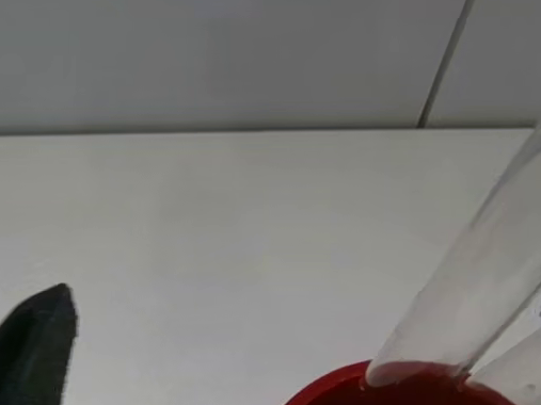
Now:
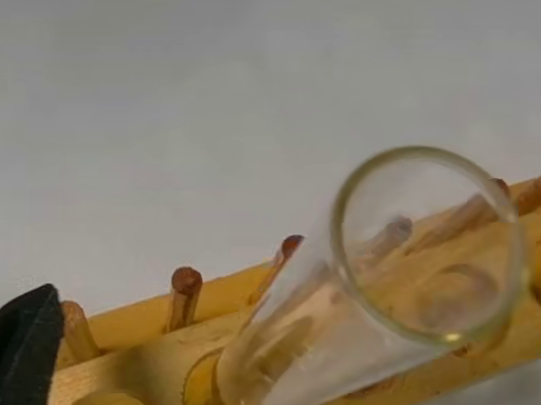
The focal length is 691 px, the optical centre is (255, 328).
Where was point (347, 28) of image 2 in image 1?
out of view
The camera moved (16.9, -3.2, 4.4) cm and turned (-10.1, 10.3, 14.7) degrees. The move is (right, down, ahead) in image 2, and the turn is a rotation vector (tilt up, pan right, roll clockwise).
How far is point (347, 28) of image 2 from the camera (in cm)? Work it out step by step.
In image 1: out of view, so can't triangulate
Estimated depth ~ 28.3 cm
